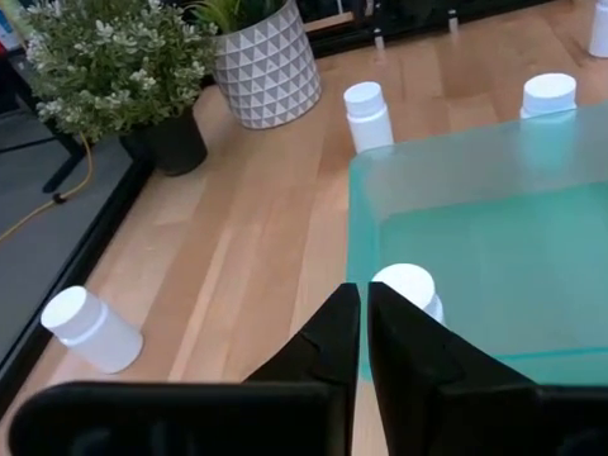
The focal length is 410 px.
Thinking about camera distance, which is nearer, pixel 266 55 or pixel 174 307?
pixel 174 307

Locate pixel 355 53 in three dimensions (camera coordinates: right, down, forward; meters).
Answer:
(0.081, -0.274, 0.643)

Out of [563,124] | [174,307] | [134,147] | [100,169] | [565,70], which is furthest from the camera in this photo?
[100,169]

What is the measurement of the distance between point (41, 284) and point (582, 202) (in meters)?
2.485

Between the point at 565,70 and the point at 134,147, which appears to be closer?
the point at 565,70

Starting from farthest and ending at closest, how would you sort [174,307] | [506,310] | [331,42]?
[331,42] → [174,307] → [506,310]

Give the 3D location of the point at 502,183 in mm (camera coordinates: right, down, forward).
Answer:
(162, -37, 326)

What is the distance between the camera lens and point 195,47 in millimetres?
452

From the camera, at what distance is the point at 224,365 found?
30.5 cm

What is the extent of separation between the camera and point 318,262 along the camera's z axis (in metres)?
0.350

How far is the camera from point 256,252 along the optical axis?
15.15 inches

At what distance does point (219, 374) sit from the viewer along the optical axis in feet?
0.987

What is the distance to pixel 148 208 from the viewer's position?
0.503m

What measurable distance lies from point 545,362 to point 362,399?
0.359 feet

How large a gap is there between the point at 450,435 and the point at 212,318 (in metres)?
0.308

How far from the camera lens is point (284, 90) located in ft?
1.710

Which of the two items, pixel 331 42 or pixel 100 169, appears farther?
pixel 100 169

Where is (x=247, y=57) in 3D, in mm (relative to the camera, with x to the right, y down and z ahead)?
(-66, -200, 486)

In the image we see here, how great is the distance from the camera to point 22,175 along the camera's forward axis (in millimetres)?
3347

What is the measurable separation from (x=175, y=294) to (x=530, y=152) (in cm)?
32.3

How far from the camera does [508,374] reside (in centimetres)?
5.9

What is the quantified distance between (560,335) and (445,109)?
0.295 metres

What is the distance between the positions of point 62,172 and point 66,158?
0.258 m
